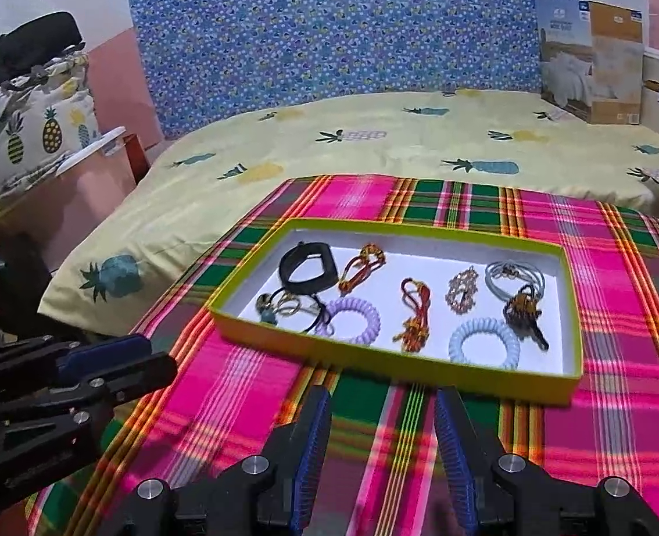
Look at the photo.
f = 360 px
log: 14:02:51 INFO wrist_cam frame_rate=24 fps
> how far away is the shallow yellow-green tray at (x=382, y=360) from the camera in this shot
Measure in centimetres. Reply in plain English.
It's about 22.2 centimeters away.
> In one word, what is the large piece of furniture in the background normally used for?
Sleeping
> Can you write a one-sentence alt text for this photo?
Black robot grippers face a shallow tray of bracelets and bands on a bright plaid cloth.
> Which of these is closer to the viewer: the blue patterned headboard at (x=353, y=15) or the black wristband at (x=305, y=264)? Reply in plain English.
That's the black wristband.
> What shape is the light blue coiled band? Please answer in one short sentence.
It is shaped like a ring.
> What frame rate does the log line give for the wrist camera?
24 fps
